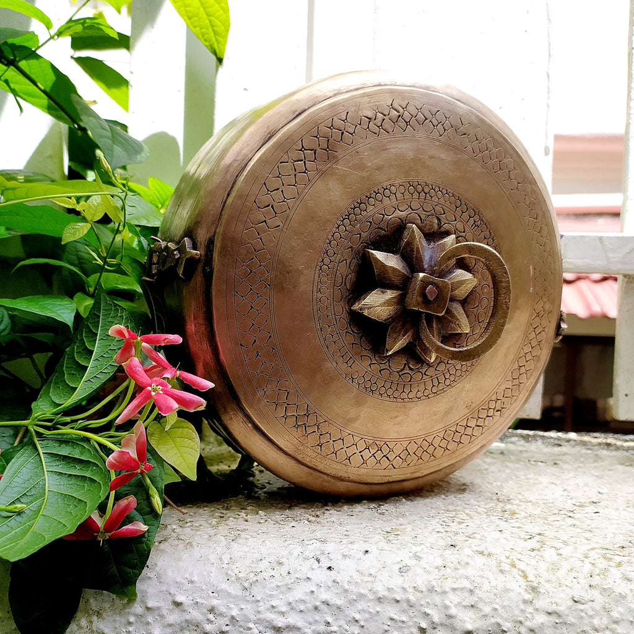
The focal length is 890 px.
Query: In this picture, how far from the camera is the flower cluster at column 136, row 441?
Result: about 17.9 in
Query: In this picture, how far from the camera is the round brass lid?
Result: about 21.8 in
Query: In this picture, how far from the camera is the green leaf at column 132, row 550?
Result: about 18.6 in
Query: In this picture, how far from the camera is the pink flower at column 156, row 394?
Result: about 18.0 in
